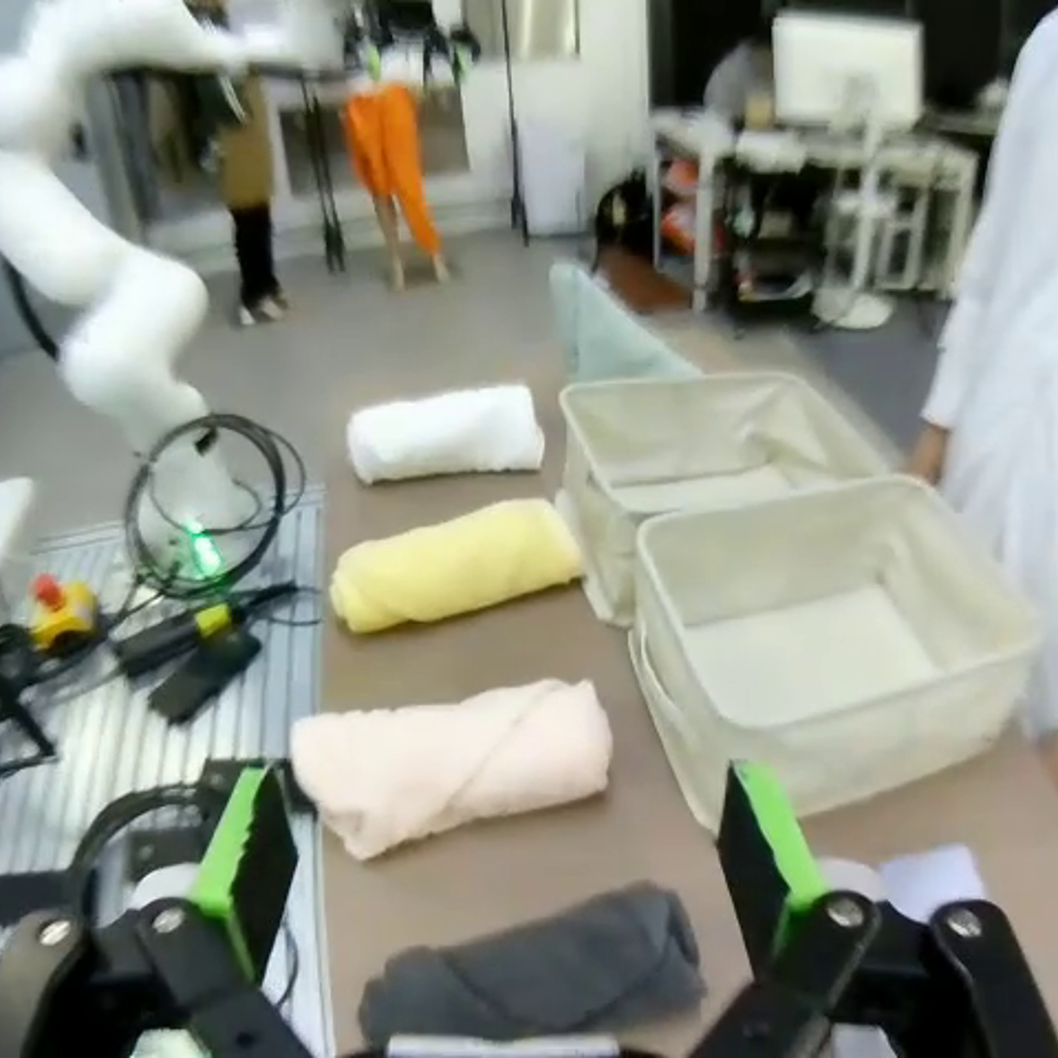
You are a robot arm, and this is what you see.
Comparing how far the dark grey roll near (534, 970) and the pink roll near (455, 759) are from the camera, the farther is the pink roll.
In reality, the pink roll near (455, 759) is 90 millimetres wide.
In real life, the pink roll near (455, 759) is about 226 millimetres long.
